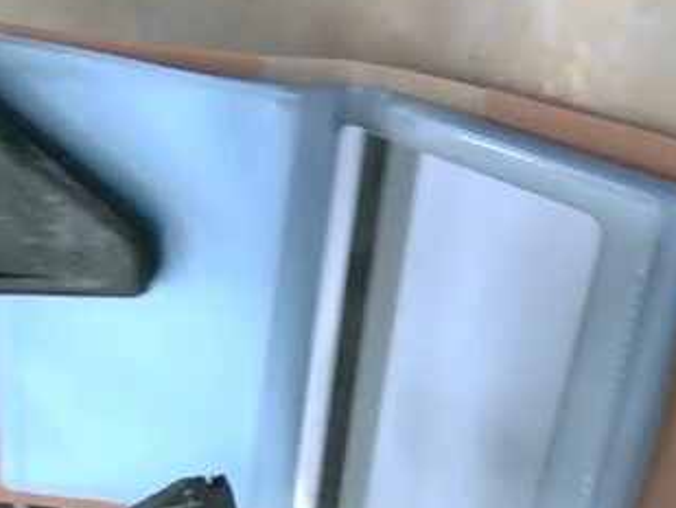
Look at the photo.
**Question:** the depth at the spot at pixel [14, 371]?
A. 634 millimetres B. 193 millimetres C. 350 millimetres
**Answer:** B

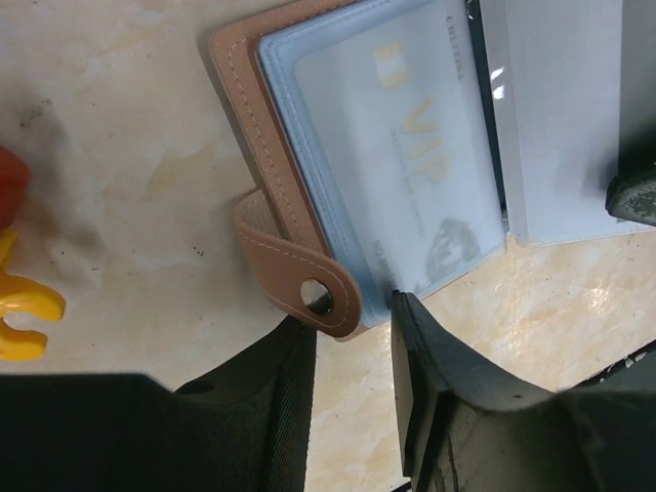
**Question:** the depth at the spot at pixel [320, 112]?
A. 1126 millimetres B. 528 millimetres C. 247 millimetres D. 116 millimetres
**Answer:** D

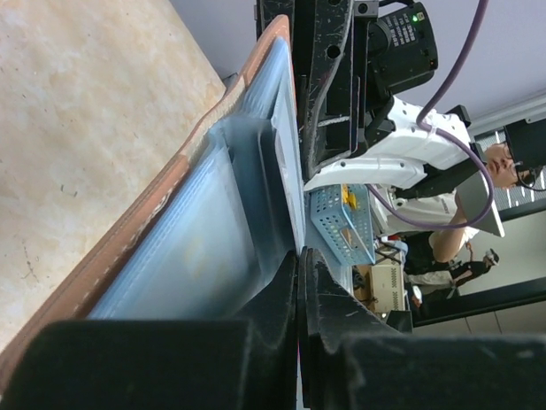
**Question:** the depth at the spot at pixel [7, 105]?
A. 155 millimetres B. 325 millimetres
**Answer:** B

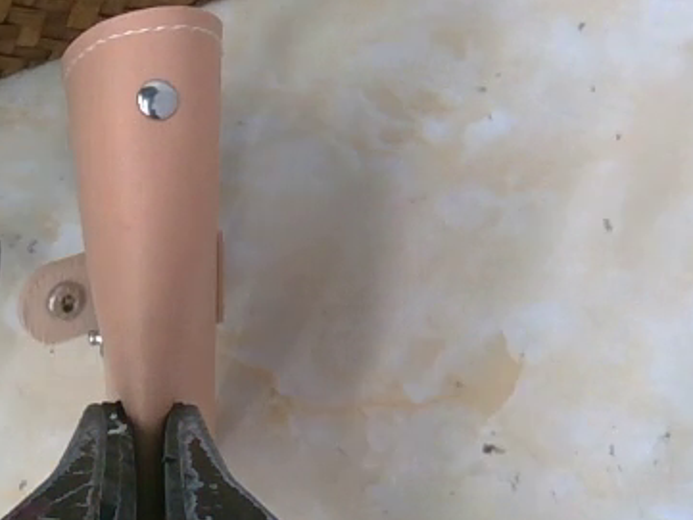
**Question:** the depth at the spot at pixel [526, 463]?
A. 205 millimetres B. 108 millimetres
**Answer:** A

